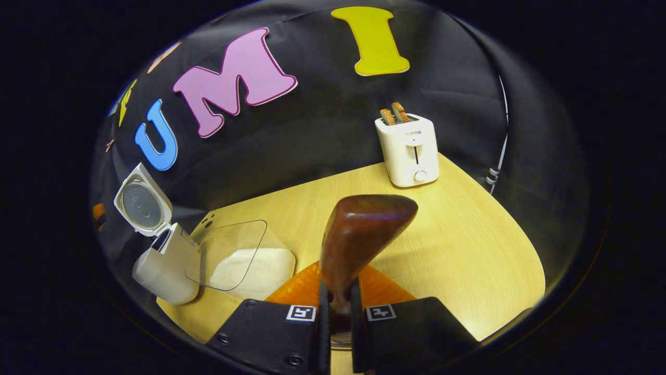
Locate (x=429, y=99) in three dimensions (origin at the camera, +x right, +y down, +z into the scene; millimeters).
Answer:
(283, -313, 360)

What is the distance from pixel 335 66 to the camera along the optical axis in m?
0.30

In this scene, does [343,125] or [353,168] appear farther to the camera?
[353,168]

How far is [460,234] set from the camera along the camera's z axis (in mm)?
212

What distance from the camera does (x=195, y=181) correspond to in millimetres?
530

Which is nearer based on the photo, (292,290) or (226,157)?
(292,290)

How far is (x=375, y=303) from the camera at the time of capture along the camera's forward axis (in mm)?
75

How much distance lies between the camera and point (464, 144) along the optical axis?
39.5 centimetres

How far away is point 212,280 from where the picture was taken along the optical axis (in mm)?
228

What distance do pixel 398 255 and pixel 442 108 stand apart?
0.47 metres

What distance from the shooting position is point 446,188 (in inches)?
12.50

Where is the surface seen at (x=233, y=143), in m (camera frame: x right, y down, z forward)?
(-0.322, -0.177, 0.441)

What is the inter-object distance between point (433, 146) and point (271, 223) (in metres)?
0.48

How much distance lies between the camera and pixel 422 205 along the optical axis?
0.31 m

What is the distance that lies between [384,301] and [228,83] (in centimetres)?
55.0

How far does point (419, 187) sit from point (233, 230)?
16.98 inches

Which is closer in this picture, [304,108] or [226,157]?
[304,108]

